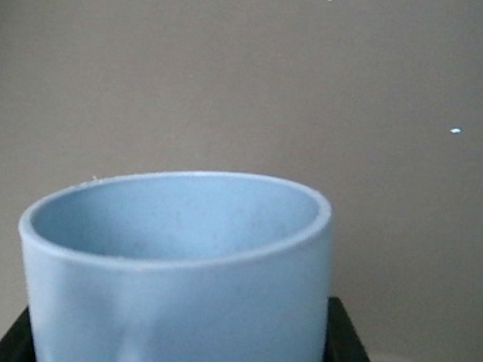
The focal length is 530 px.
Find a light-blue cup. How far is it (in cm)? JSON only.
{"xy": [178, 285], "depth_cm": 9.7}
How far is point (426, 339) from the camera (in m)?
0.488
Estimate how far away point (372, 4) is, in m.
0.433
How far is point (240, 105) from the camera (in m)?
0.479
